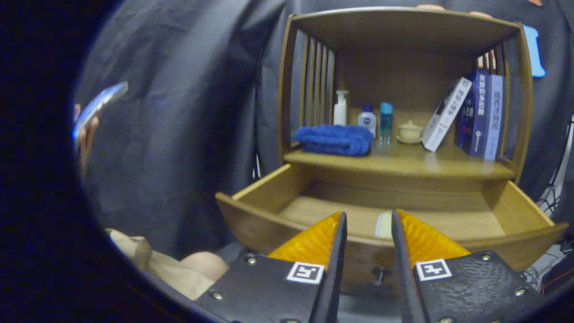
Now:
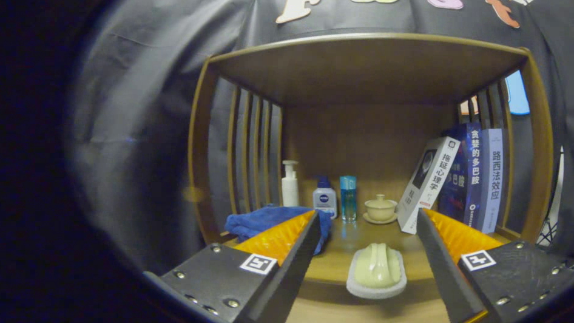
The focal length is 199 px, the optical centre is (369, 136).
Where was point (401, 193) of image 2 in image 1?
[427, 121]
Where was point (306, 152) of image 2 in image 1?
[354, 85]
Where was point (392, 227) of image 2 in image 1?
[417, 146]
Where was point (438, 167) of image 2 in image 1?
[454, 99]
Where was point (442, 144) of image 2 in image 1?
[458, 82]
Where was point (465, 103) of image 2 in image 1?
[480, 57]
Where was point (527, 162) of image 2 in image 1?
[535, 119]
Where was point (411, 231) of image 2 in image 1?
[431, 148]
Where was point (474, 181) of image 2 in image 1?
[480, 112]
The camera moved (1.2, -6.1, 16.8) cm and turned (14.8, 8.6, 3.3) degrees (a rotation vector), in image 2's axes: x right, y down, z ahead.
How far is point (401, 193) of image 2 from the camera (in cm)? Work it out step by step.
Match in image 1: (427, 121)
Lens distortion: too large to triangulate
Depth by eye ≈ 53.1 cm
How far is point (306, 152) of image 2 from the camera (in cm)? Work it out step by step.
Match in image 1: (354, 85)
Lens distortion: too large to triangulate
Depth by eye ≈ 55.2 cm
